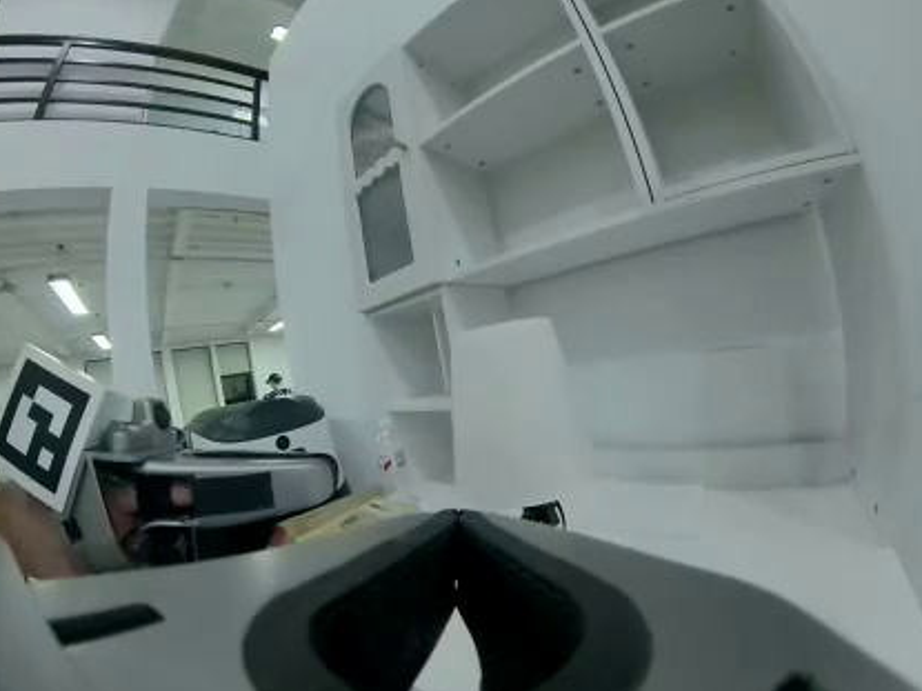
Looking at the lamp shade, how wide is it (mm)? A rough figure will do. Number only.
Answer:
121
The length of the lamp shade is what (mm)? A rough figure will do. Number only.
Answer:
170
What's the distance from my viewpoint to the lamp shade (mm)? A rough figure will do. Number only.
Answer:
310
